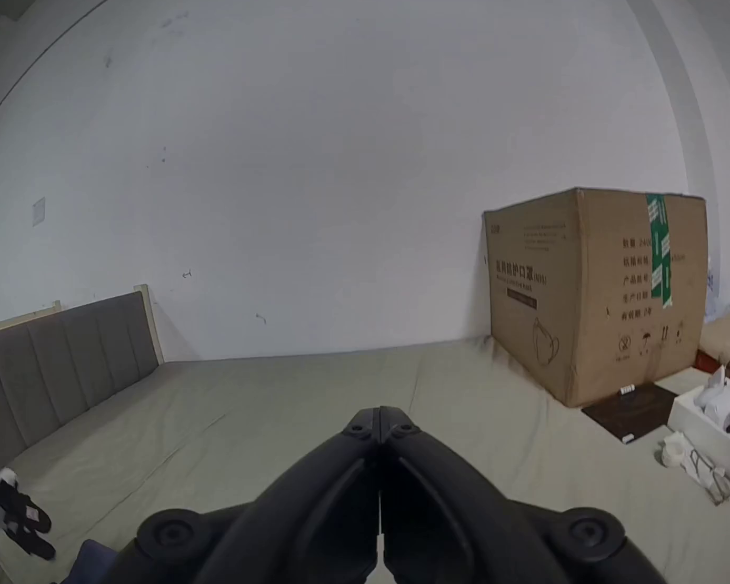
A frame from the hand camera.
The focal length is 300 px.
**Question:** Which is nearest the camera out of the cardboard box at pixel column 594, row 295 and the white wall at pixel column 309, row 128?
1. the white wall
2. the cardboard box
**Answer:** 2

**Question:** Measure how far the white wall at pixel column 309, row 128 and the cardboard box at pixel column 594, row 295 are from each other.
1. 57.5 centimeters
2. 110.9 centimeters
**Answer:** 2

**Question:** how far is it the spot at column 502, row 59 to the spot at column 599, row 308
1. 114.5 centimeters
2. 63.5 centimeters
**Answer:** 1

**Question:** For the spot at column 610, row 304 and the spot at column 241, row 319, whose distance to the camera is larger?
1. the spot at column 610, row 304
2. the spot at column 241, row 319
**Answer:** 2

